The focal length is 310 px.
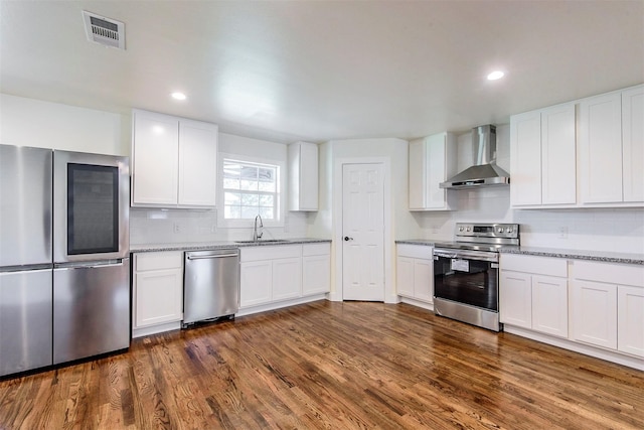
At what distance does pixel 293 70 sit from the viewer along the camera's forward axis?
98.3 inches

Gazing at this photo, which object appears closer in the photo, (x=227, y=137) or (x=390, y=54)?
(x=390, y=54)

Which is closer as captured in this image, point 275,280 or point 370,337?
point 370,337

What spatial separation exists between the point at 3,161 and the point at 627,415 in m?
4.76

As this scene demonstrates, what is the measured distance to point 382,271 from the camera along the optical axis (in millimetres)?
4566

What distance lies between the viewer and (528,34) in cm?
200

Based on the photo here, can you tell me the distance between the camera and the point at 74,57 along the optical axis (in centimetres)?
232

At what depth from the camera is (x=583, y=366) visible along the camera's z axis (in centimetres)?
262

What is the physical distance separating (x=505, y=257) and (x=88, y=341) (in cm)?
416

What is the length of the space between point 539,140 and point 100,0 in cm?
398

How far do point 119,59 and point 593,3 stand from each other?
3118mm

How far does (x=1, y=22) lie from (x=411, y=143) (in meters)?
4.44

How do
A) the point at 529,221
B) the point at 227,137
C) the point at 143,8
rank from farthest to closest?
1. the point at 227,137
2. the point at 529,221
3. the point at 143,8

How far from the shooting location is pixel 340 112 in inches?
136

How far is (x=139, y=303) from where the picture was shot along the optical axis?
10.4 feet

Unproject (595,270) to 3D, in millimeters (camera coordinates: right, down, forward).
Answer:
(2427, 492, 2732)

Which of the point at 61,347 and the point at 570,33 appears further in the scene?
the point at 61,347

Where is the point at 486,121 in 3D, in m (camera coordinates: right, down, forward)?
(2.05, -1.16, 3.83)

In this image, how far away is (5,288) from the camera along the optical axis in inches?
94.3

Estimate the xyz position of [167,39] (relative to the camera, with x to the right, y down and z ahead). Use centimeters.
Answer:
(-104, -118, 208)

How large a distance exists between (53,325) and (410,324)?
11.4 ft

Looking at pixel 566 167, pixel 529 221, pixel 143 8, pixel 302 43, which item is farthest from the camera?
pixel 529 221

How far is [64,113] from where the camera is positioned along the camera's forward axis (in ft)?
10.8
